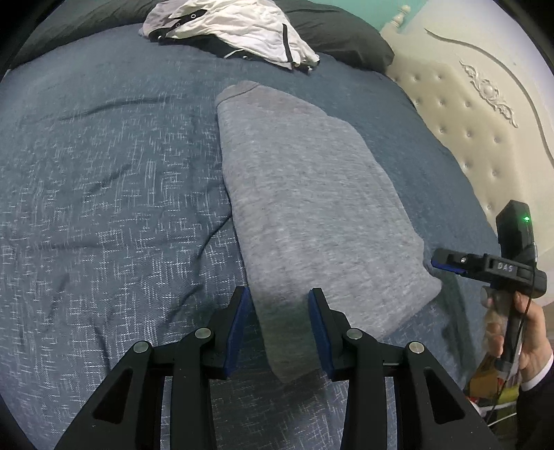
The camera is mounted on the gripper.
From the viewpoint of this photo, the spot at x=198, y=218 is 18 centimeters away.
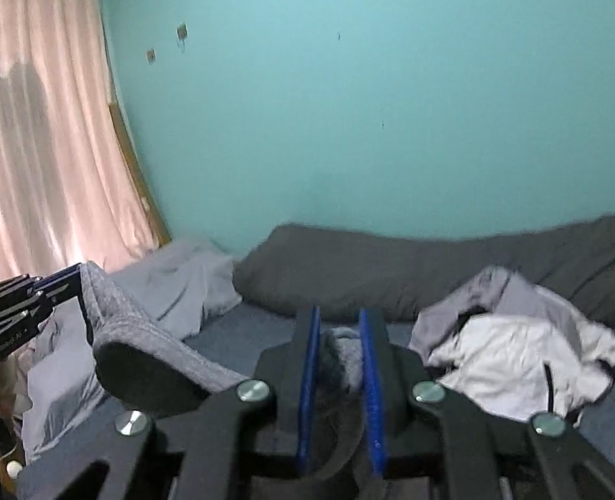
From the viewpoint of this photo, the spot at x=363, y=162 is 136 centimeters away.
